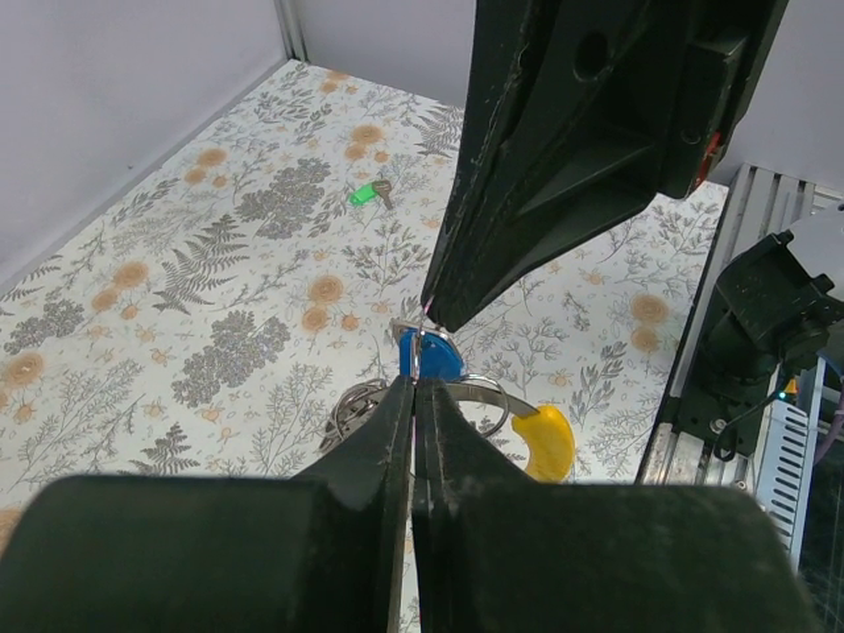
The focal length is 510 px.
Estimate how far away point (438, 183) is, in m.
0.673
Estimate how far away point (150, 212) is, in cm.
66.0
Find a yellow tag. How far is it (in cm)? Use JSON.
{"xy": [546, 434], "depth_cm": 18.8}
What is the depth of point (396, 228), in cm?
63.0
